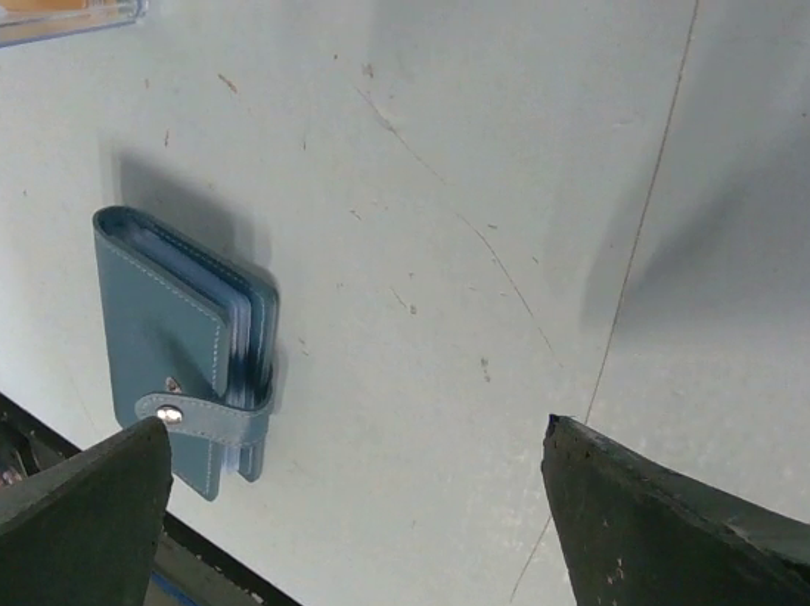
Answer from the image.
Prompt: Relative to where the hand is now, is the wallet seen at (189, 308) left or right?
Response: left

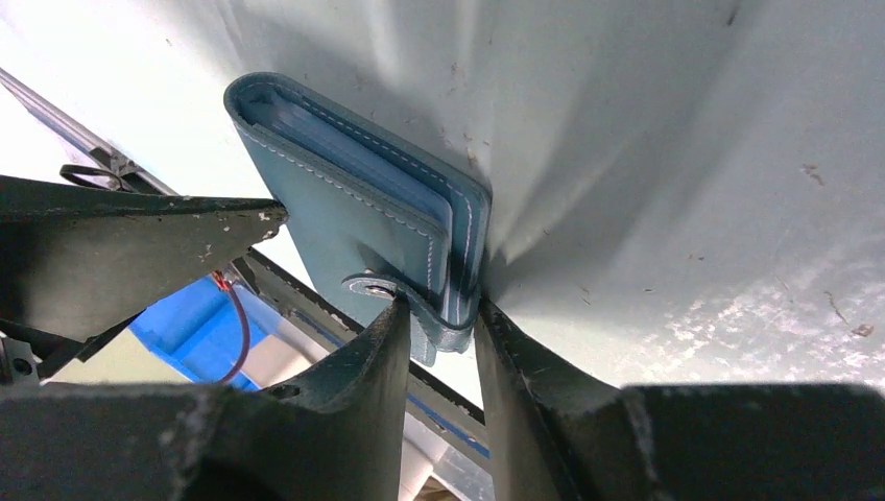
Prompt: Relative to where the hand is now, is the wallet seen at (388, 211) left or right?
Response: left

